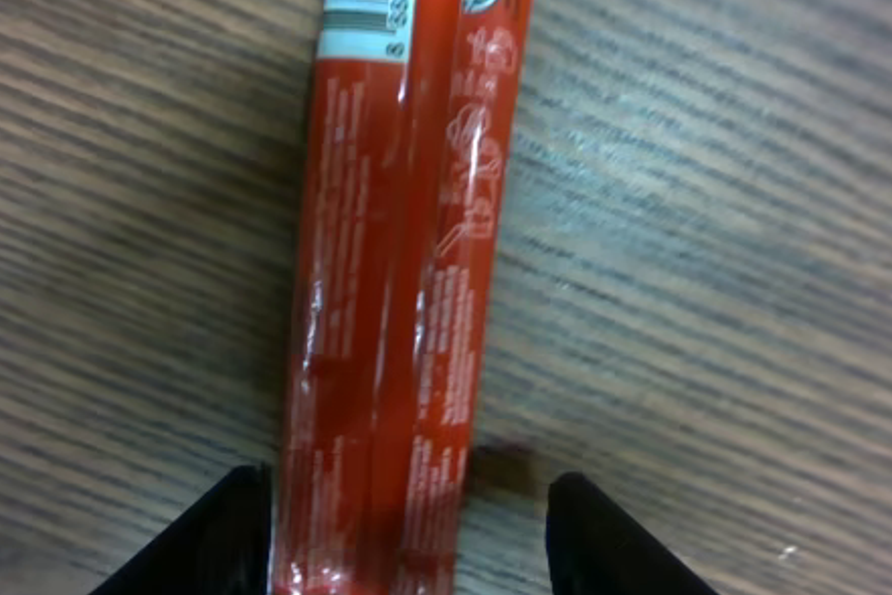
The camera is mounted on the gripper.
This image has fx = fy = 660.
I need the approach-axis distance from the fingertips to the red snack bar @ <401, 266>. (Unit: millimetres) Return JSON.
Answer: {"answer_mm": 12}
